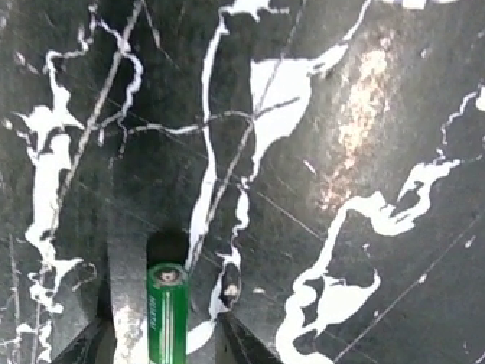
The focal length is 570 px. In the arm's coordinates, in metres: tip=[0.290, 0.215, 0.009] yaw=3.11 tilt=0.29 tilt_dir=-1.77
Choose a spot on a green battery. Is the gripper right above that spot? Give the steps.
Green battery: pixel (166, 282)
Going straight down, the gripper lands at: (163, 329)
Offset right in the image ≈ 0.001 m
Offset up in the image ≈ 0.017 m
Image right, in the arm's axes = (cos(yaw), sin(yaw)) = (cos(3.11), sin(3.11)) = (-1.000, 0.032)
Image up, in the arm's axes = (-sin(yaw), cos(yaw)) = (-0.032, -1.000)
Move = offset right × image right + offset up × image up = 0.001 × (-1.000, 0.032) + 0.017 × (-0.032, -1.000) = (-0.002, -0.017) m
New position = tip + move = (0.290, 0.215) + (-0.002, -0.017) = (0.288, 0.198) m
Length of the move = √((-0.002)² + (-0.017)²) = 0.017 m
Lined up (within 0.02 m)? 0.017 < 0.02, so yes
